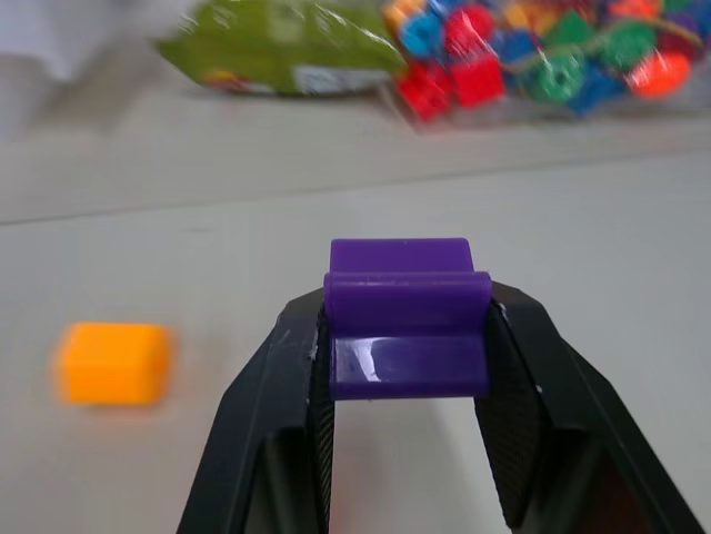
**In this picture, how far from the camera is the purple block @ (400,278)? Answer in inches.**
3.0

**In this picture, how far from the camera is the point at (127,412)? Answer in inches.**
6.2

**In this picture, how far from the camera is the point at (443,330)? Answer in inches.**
3.2

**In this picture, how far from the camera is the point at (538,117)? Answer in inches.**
13.5

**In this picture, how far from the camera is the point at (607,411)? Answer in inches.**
2.4

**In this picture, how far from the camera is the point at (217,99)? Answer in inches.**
13.5

